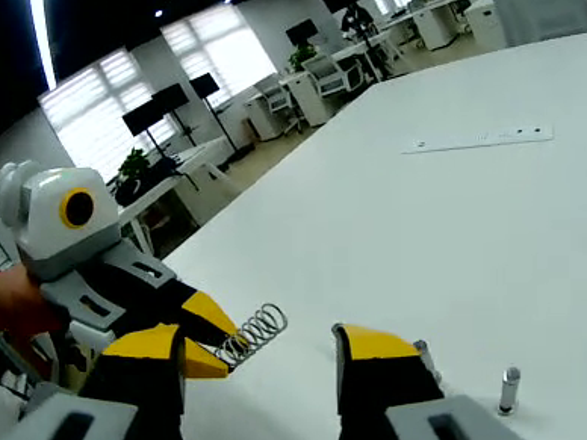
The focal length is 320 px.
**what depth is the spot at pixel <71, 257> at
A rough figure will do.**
Approximately 7 in.

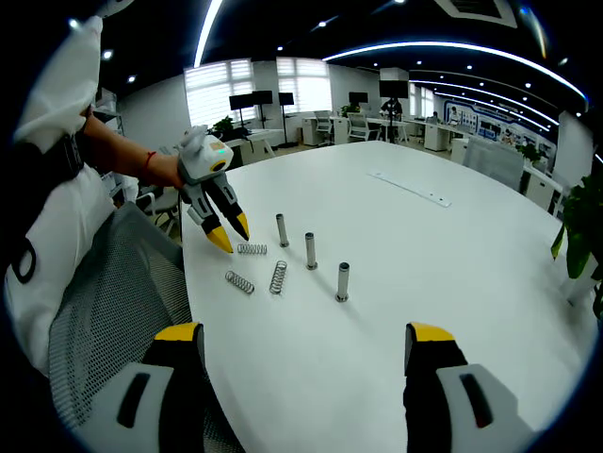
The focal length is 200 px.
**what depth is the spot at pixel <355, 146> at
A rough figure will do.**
Approximately 40 in.

